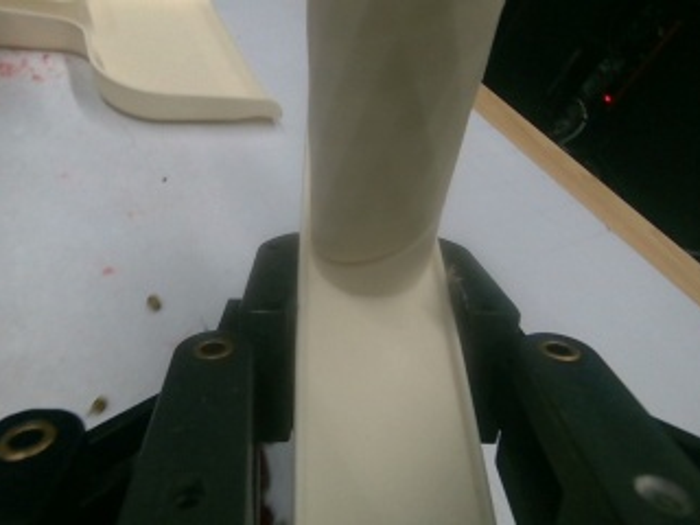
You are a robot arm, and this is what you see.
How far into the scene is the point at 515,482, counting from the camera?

0.073 m

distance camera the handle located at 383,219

0.085 m

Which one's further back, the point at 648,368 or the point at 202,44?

The point at 202,44

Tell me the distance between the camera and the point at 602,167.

1.683 m

